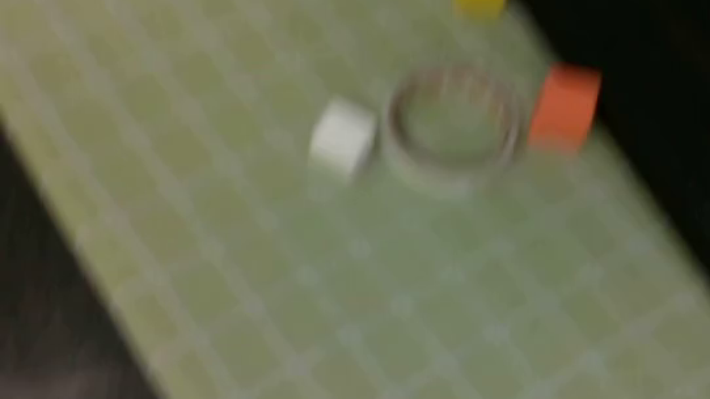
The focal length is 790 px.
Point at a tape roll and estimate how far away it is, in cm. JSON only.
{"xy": [449, 174], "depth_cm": 53.5}
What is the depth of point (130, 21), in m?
0.551
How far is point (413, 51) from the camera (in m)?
0.565
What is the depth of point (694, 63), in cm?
56.0
